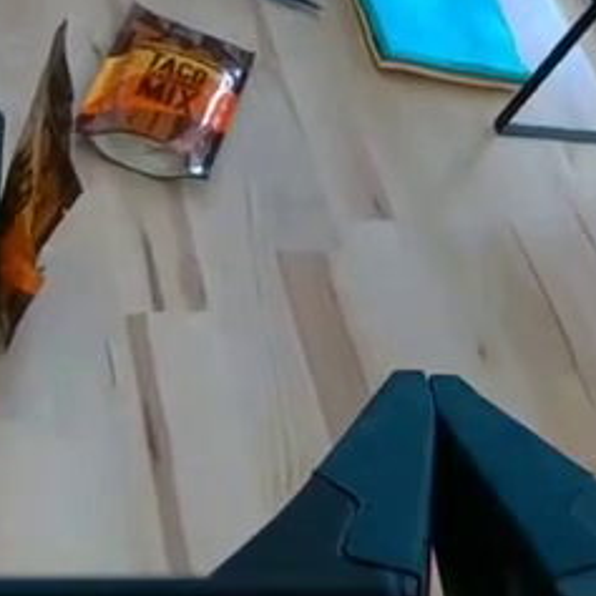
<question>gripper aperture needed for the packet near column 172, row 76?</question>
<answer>That'd be about 7.7 cm.</answer>
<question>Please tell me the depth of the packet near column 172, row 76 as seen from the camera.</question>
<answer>It's about 46.9 cm away.</answer>
